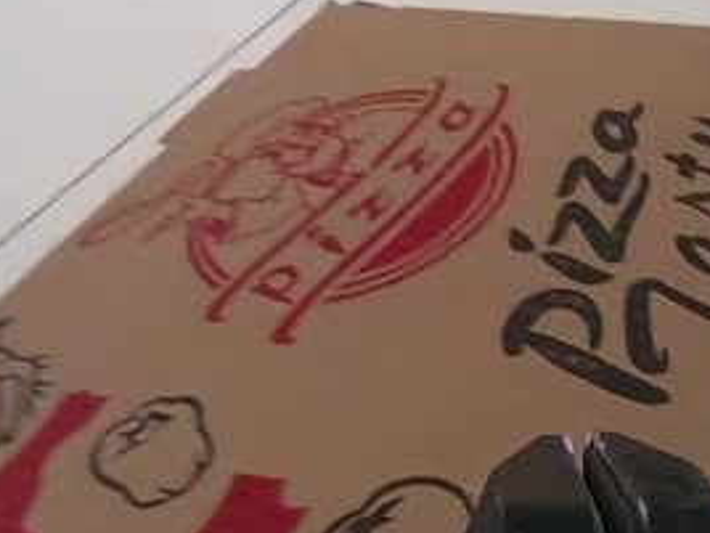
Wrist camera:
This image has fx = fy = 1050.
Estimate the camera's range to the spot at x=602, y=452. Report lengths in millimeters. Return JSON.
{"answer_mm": 86}
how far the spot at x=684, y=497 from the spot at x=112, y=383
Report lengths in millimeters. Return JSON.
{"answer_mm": 128}
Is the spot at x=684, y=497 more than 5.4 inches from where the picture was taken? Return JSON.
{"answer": false}
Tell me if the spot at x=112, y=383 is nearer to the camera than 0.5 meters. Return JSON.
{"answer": true}
